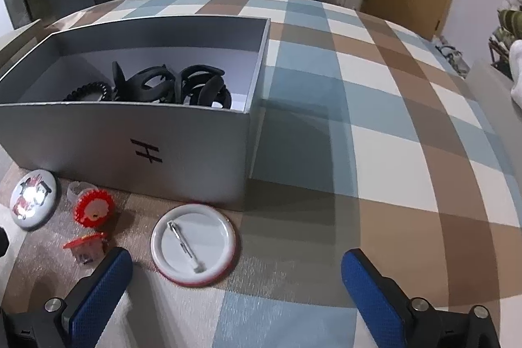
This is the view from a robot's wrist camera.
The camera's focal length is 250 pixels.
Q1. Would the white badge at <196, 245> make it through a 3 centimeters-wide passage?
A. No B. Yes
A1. A

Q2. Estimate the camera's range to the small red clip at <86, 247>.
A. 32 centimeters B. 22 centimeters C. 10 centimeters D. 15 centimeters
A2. C

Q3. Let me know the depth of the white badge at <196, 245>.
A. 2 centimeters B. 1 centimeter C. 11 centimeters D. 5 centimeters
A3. C

